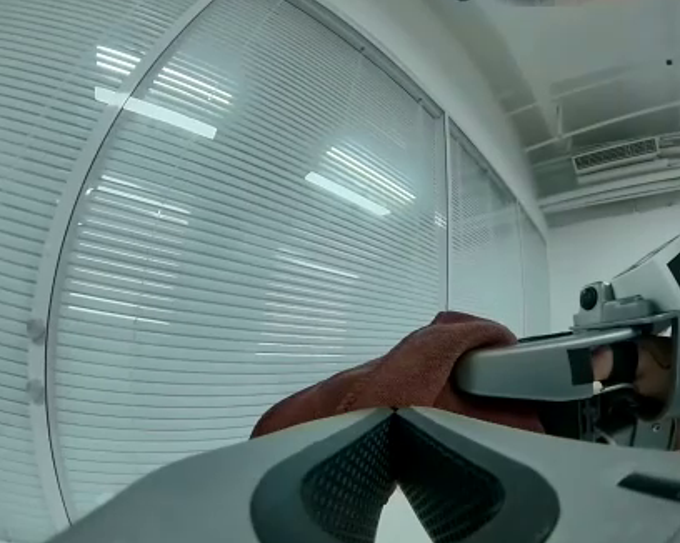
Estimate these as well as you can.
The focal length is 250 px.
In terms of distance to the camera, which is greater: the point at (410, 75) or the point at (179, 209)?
Farther: the point at (410, 75)
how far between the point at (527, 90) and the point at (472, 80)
About 36.8 inches apart.
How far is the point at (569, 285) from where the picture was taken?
I'd say 90.1 inches.
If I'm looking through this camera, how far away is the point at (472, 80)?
Roughly 62.3 inches from the viewpoint.
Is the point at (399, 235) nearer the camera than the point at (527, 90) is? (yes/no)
Yes
